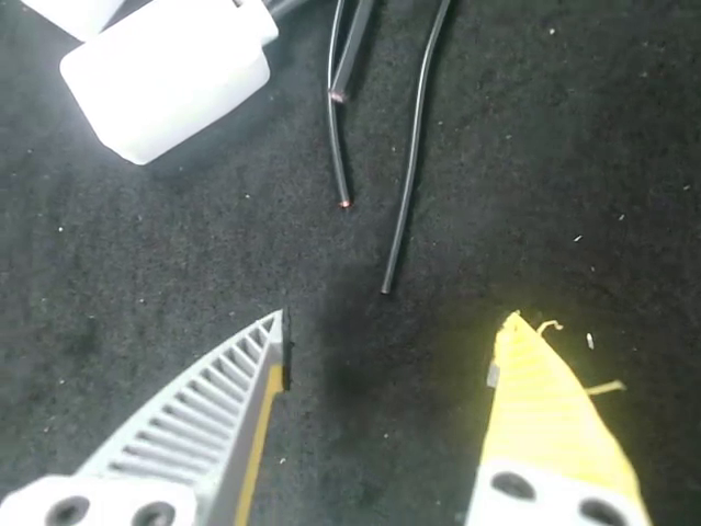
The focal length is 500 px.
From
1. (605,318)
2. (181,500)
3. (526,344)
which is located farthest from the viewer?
(605,318)

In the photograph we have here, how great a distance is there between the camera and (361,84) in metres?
0.15

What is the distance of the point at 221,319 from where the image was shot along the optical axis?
0.15m

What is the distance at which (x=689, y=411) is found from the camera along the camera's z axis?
0.450 feet

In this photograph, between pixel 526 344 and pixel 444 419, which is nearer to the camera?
pixel 526 344

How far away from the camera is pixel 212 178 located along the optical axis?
0.15 meters

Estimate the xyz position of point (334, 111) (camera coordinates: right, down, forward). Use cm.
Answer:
(-0.5, -4.5, 14.8)

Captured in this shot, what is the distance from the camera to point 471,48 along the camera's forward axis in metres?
0.15

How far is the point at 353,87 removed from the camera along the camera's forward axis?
15.2cm

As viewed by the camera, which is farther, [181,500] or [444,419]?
[444,419]

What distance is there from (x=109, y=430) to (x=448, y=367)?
10.1cm

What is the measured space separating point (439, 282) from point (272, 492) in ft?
0.25

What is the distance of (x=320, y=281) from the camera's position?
147 millimetres

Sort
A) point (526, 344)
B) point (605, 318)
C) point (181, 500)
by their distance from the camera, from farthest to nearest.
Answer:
1. point (605, 318)
2. point (526, 344)
3. point (181, 500)

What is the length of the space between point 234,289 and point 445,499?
84mm

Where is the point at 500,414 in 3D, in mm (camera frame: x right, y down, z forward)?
(29, 29, 96)

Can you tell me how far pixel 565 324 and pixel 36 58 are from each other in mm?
184

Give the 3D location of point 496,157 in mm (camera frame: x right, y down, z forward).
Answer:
(43, -31, 147)

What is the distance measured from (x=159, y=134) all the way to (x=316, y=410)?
0.292ft

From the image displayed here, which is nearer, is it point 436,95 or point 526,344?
point 526,344

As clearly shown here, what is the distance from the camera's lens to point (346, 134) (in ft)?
0.49

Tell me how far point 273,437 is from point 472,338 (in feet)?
0.21

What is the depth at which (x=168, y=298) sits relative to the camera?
149mm
